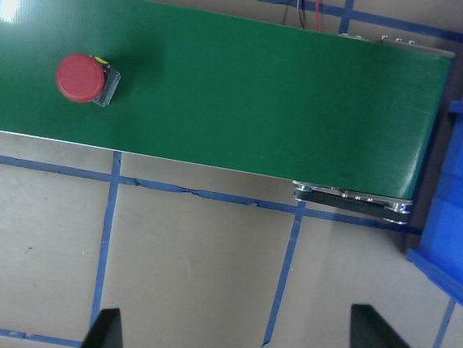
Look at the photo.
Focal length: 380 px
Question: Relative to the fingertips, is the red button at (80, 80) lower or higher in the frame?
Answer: Higher

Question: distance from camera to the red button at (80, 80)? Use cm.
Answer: About 32.8 cm

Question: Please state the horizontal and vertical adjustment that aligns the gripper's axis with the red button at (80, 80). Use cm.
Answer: Left 12.1 cm, then up 12.3 cm

